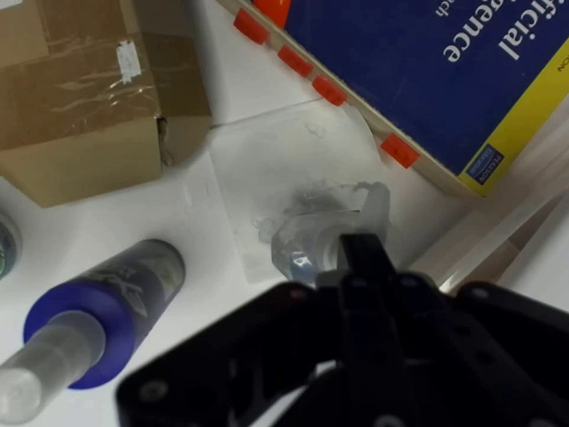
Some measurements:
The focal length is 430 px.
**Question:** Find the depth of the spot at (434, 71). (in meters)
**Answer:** 0.301 meters

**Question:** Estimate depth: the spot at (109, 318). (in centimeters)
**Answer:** 19.7 centimeters

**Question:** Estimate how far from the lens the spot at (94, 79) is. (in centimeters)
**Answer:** 26.3 centimeters

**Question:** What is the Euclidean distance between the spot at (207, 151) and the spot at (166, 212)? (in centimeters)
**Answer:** 5.6 centimeters

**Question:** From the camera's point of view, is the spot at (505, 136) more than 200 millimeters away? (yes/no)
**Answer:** yes

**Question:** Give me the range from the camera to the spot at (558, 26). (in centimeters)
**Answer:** 30.2 centimeters

